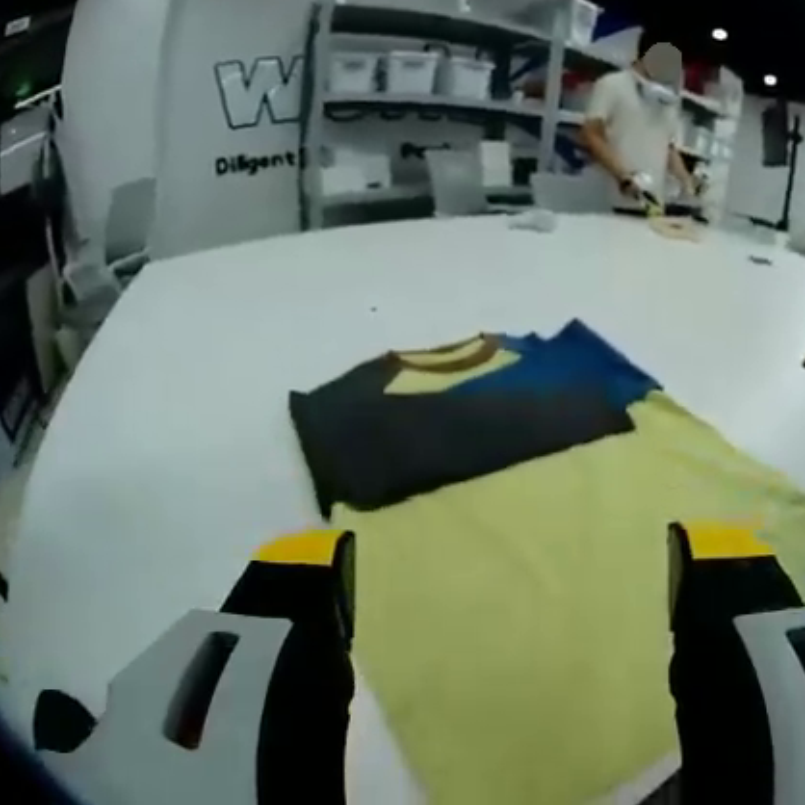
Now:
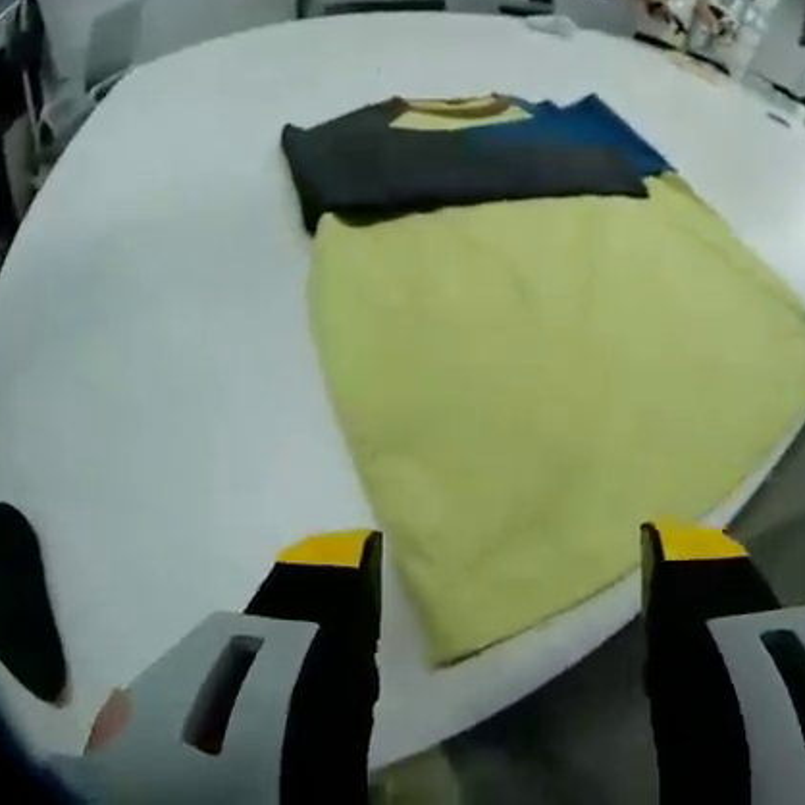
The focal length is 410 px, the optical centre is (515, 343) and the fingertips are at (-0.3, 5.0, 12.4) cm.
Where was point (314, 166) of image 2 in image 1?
[322, 447]
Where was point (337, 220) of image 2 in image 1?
[349, 508]
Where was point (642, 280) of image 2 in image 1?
[631, 526]
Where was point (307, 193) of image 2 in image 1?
[318, 475]
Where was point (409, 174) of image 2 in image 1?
[409, 453]
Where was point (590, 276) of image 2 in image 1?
[582, 536]
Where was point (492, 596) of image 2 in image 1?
out of view
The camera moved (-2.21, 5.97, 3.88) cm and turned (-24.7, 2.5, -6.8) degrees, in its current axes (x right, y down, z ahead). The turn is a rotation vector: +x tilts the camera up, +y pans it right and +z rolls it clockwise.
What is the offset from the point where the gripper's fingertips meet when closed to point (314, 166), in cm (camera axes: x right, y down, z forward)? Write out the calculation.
In image 1: (322, 447)
Lens distortion: too large to triangulate
Depth ≈ 24.7 cm
Right of the camera ≈ -14.2 cm
Down from the camera ≈ -12.6 cm
Offset = (right, down, depth) - fingertips = (-14.2, -12.6, 24.7) - (-0.3, 5.0, 12.4) = (-13.9, -17.6, 12.3) cm
Between the fingers? no
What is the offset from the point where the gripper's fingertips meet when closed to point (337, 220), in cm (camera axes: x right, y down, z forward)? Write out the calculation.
In image 1: (349, 508)
Lens distortion: too large to triangulate
Depth ≈ 22.3 cm
Right of the camera ≈ -10.7 cm
Down from the camera ≈ -7.4 cm
Offset = (right, down, depth) - fingertips = (-10.7, -7.4, 22.3) - (-0.3, 5.0, 12.4) = (-10.4, -12.4, 9.9) cm
Between the fingers? no
